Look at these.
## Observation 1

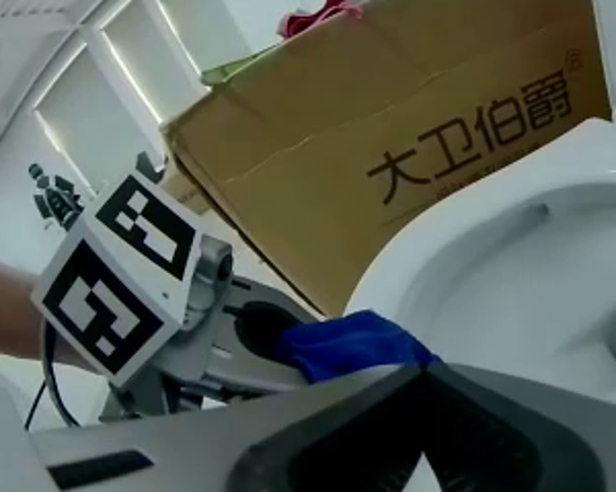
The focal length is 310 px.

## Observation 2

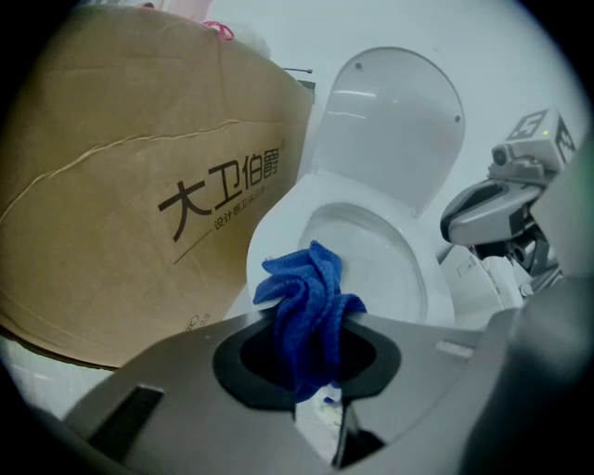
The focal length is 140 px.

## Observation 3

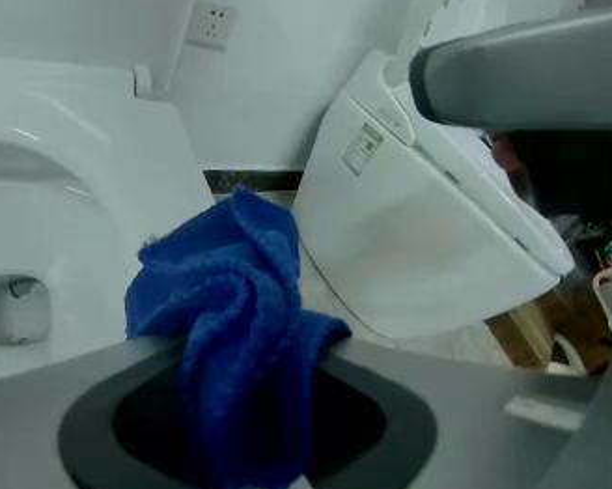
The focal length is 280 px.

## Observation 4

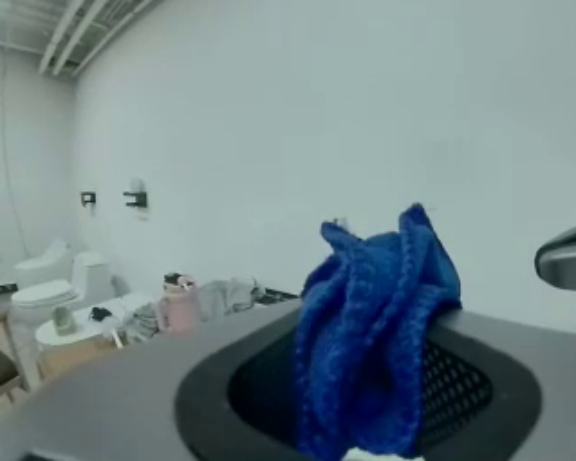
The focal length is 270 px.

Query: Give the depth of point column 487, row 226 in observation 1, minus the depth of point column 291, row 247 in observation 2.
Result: 11.0 cm
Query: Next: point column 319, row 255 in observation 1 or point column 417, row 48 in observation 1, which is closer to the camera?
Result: point column 417, row 48 in observation 1
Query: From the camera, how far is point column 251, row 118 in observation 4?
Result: 109.7 cm
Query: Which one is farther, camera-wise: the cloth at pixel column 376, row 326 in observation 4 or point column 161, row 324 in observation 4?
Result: point column 161, row 324 in observation 4
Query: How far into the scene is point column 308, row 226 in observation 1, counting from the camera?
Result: 50.6 cm
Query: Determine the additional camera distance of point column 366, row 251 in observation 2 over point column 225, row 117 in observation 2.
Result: 24.5 cm
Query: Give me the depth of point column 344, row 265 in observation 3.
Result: 73.6 cm
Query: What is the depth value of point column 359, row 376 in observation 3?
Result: 7.8 cm
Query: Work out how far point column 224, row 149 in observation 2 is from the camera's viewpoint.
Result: 19.0 cm
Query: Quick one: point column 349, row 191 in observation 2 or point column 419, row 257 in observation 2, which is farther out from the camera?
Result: point column 349, row 191 in observation 2
